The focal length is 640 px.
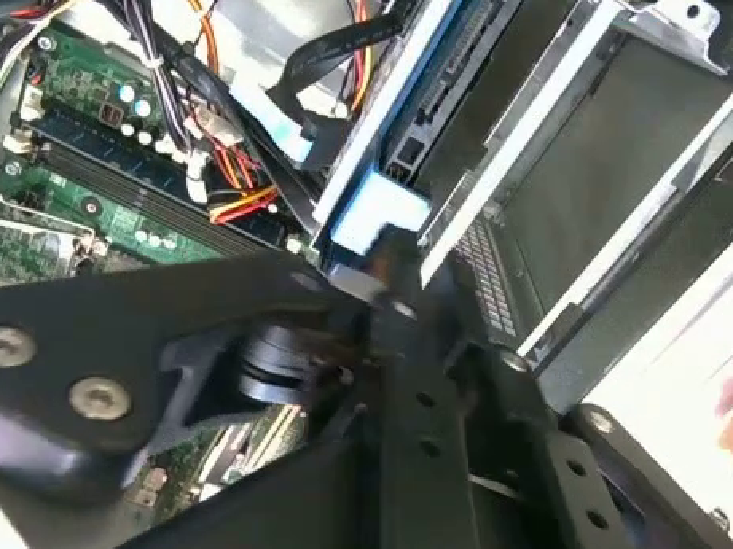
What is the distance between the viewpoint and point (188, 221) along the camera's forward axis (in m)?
0.344

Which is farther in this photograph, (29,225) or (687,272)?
(29,225)

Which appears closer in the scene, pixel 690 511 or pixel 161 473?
pixel 690 511

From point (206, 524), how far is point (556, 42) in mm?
157

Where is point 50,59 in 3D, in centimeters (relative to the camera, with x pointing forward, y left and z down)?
(31.5, 15.4, -10.5)

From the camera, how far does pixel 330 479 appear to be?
7.8cm

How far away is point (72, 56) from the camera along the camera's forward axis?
315 mm

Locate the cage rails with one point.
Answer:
(619, 29)

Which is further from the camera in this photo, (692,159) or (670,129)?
(670,129)

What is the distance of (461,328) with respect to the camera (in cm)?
12.8

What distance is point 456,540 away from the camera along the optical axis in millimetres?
67

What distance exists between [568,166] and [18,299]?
0.872 ft

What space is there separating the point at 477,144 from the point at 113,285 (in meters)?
0.127

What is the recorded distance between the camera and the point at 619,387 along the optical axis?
41.9 cm

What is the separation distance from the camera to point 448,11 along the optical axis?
17.9 centimetres

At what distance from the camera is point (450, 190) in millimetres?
195

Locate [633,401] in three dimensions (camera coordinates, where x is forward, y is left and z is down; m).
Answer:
(0.424, -0.182, 0.087)

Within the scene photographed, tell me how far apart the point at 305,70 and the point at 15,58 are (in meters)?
0.193
